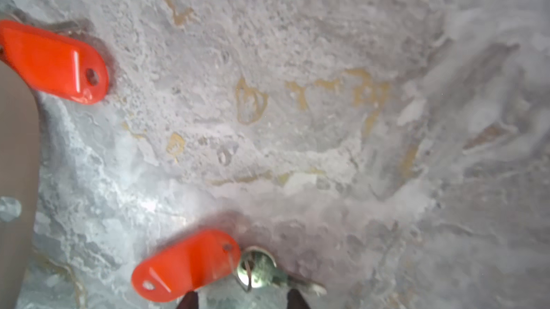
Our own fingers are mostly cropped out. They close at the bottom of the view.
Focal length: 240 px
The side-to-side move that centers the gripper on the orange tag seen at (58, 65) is 6.8 cm left.
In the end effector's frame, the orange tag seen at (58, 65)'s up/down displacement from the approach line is 8.0 cm up.
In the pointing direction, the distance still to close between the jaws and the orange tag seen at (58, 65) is 3.5 cm.
